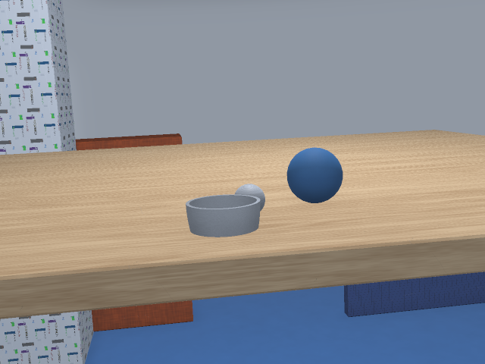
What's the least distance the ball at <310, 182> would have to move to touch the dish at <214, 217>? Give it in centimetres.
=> 6.9 centimetres
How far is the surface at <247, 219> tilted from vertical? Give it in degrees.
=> 6 degrees
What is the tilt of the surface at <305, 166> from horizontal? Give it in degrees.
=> 63 degrees
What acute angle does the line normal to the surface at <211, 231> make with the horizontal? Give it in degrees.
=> 9 degrees
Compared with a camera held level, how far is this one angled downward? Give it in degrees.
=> 9 degrees
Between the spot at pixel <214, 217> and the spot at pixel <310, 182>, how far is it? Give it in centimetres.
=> 13.1 centimetres
